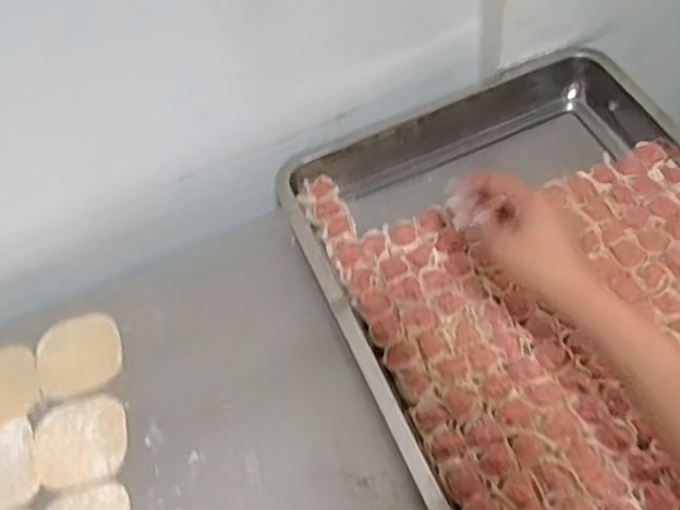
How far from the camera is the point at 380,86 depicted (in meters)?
0.728

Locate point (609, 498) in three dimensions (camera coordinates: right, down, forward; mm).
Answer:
(202, 183, 504)

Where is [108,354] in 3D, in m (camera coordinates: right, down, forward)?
(-0.219, 0.094, 0.661)

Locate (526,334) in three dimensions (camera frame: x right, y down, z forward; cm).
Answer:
(16.2, 6.9, 58.7)

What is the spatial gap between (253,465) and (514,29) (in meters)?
0.497

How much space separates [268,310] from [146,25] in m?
0.289

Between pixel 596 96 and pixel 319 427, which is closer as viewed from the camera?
pixel 319 427

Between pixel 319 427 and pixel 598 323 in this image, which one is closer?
pixel 598 323

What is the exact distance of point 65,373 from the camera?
2.142ft

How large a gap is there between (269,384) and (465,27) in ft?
1.360

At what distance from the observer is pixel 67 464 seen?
604mm

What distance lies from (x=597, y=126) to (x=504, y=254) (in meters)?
0.342

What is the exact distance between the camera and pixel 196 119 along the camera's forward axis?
2.268 ft

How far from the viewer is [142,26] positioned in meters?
0.648

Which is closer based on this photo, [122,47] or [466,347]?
[466,347]

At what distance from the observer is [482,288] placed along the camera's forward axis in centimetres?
61.3

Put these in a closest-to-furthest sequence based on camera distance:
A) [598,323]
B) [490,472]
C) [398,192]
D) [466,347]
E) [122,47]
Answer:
1. [598,323]
2. [490,472]
3. [466,347]
4. [122,47]
5. [398,192]

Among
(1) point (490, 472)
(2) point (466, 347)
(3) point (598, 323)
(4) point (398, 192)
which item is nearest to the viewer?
(3) point (598, 323)

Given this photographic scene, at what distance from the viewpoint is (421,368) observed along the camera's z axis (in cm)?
58.1

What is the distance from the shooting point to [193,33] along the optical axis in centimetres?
65.4

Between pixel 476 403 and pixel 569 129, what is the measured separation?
1.140 feet

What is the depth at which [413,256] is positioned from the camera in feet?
2.115

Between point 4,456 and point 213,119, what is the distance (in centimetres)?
36.2
